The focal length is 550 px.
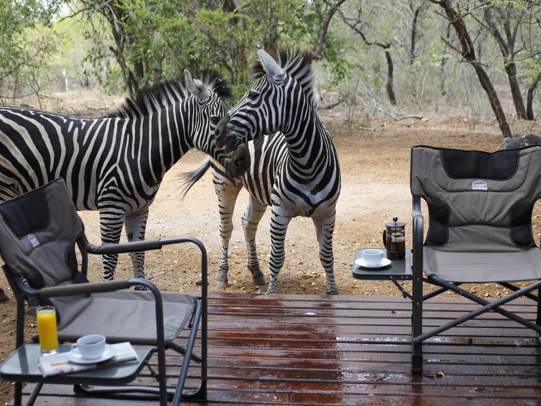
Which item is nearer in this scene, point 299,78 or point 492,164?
point 492,164

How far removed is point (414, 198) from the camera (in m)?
3.02

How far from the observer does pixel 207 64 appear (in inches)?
415

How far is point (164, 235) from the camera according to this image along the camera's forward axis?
615 centimetres

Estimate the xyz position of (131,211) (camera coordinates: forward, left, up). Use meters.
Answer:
(3.86, 0.98, -0.06)

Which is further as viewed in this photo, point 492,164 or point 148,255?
point 148,255

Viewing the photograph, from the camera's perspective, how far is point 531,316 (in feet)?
10.6

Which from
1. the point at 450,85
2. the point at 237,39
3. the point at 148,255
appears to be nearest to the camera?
the point at 148,255

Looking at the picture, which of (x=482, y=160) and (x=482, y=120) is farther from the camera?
(x=482, y=120)

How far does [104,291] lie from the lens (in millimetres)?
2009

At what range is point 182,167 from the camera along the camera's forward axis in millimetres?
9589

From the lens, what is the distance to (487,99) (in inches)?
578

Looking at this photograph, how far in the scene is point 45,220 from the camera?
2445 mm

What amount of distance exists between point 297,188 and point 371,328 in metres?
1.07

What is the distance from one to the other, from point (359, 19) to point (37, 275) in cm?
1143

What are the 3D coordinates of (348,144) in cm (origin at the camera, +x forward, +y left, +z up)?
(1129, -160, 120)

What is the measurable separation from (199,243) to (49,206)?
2.36 feet

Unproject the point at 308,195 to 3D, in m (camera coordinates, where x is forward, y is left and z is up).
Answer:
(3.70, -0.26, 0.05)

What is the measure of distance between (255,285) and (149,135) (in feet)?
5.44

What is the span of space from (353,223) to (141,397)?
14.1 ft

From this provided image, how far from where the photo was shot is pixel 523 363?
2.67 meters

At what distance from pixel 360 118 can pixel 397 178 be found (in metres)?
5.34

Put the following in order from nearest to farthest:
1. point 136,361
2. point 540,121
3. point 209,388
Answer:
point 136,361 < point 209,388 < point 540,121
